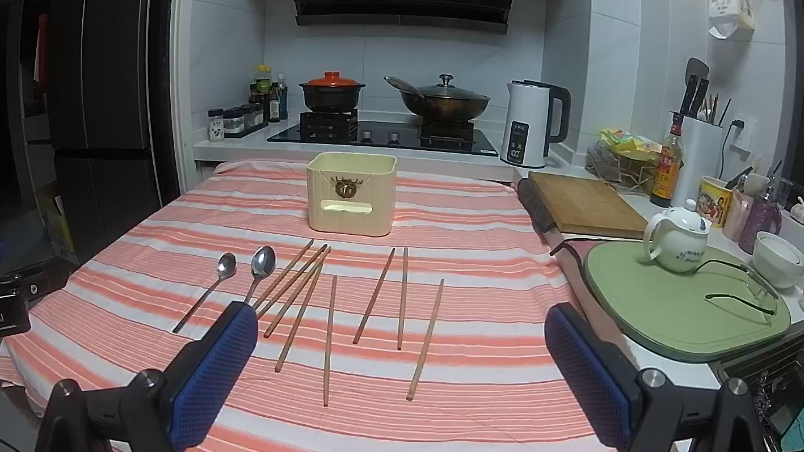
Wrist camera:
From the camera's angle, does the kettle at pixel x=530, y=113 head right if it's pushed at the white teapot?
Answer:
yes
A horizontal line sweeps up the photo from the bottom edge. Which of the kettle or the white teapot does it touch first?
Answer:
the white teapot
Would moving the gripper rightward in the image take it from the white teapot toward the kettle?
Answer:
no
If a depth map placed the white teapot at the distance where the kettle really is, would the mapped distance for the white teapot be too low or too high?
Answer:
too high
